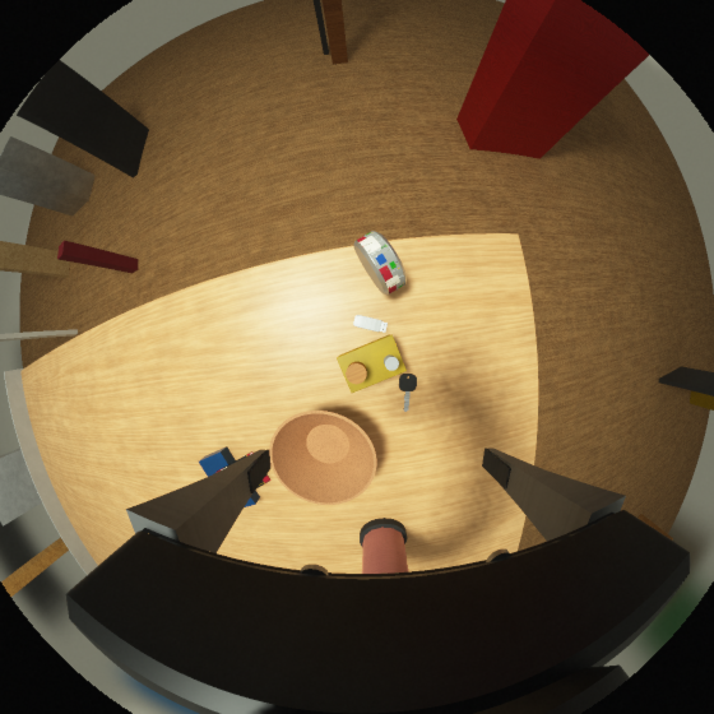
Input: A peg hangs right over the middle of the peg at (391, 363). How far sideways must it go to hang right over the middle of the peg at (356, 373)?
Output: approx. 0.046 m
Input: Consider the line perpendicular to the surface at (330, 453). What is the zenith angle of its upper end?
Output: approx. 0 deg
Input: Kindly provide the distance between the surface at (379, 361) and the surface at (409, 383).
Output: approx. 0.073 m
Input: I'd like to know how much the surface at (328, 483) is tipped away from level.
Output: approx. 58 deg
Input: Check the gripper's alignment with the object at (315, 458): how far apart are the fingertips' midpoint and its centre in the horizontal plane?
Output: approx. 0.139 m
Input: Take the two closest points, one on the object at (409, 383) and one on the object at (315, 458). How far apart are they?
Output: approx. 0.079 m
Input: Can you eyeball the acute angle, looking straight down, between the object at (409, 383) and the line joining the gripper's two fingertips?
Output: approx. 88 deg
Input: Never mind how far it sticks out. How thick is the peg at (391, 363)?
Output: approx. 0.017 m
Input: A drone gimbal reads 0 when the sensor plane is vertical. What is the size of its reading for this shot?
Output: approx. 84 deg
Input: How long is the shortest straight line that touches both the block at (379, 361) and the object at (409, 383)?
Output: approx. 0.010 m
